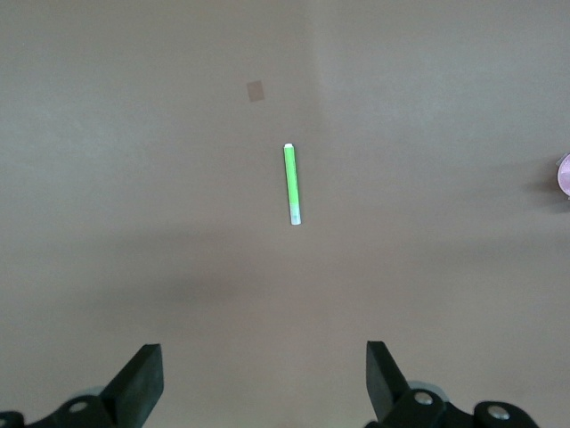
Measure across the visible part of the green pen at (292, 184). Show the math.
Physical span ≈ 13.5 cm
Endpoints: (288, 143), (296, 225)
Apparent span = √((296 - 288)² + (225 - 143)²) = 82 px
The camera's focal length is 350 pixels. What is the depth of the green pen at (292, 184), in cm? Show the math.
Distance from the camera = focal length × physical span / apparent span = 350 × 13.5 / 82 = 57.6 cm
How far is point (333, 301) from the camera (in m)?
0.607
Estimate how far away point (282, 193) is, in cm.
57.4
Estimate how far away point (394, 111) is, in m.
0.550
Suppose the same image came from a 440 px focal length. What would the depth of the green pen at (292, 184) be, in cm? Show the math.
Distance from the camera = focal length × physical span / apparent span = 440 × 13.5 / 82 = 72.4 cm
